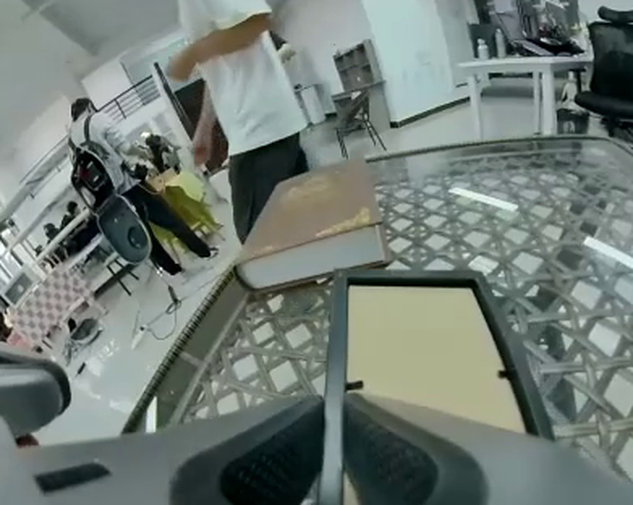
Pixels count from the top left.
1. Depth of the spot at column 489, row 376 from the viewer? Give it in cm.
The camera is 10.2 cm from the spot at column 489, row 376.
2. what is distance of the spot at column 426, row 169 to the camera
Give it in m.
The depth is 0.383 m.
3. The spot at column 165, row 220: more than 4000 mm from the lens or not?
no
